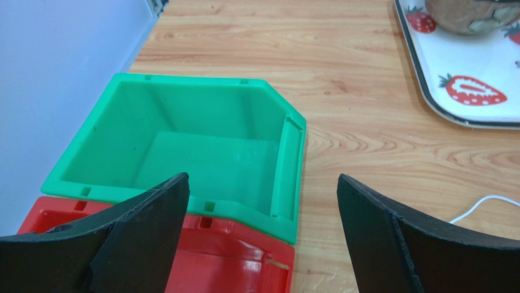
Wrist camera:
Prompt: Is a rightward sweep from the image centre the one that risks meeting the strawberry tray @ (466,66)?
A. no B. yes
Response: B.

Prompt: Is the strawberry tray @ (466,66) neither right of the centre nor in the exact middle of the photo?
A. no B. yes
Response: A.

